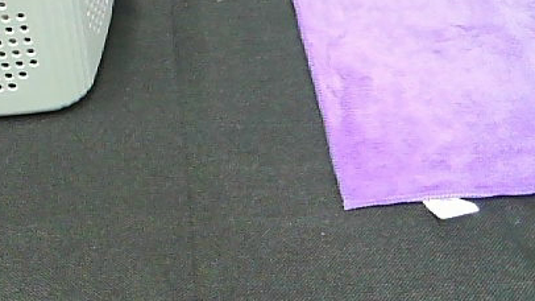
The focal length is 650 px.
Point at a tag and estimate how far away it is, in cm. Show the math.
Pixel: (448, 207)
Edge pixels: (427, 209), (478, 209)
Size in the image = 478 - 427 = 51 px
Physical size ≈ 2.7 cm
Distance = focal length · physical size / size in the image = 650 · 2.7 / 51 = 34.4 cm
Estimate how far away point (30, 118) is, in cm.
41.7
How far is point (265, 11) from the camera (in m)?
0.478
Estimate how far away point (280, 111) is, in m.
0.410
